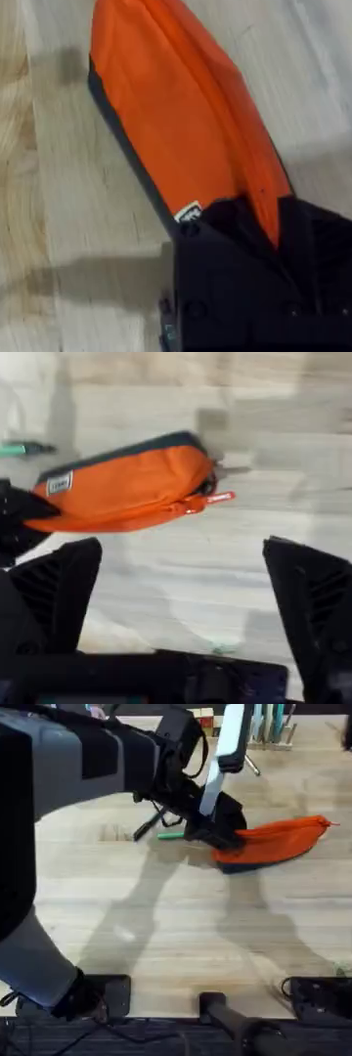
Compare the depth of the surface at (143, 312) and the surface at (25, 94); which is closer to the camera? Format: JSON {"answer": "surface at (143, 312)"}
So how far away from us is the surface at (82, 176) in this picture? Answer in inches. Format: JSON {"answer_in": 11.2}
depth of the surface at (119, 272)
Answer in inches. Format: JSON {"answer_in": 10.3}
the camera and the surface at (104, 107) more than 9 inches apart? Format: JSON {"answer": true}
what depth is the surface at (206, 10) at
Answer in inches. Format: JSON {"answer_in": 13.2}
